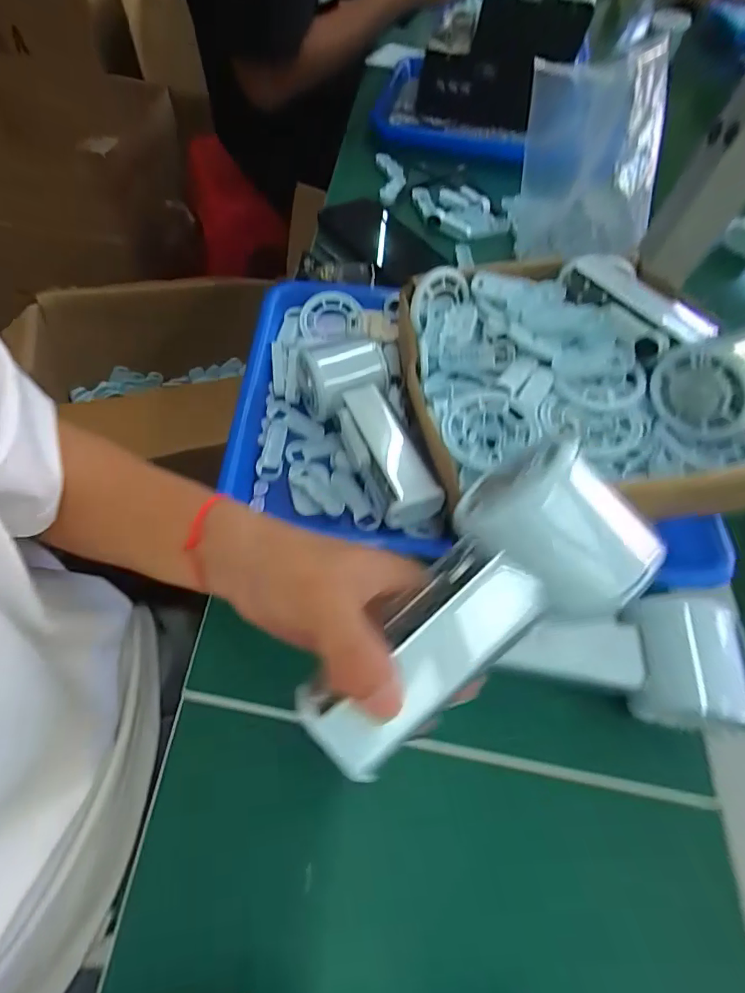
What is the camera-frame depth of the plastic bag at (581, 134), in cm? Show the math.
Opposite edges: (657, 36), (625, 258)
True size parallel to the image plane ~ 20.6 cm
Apparent size = sqrt((657 - 625)**2 + (258 - 36)**2) = 224 px
Focal length ~ 500 px
Distance = focal length * true size / apparent size = 500 * 20.6 / 224 = 46.0 cm
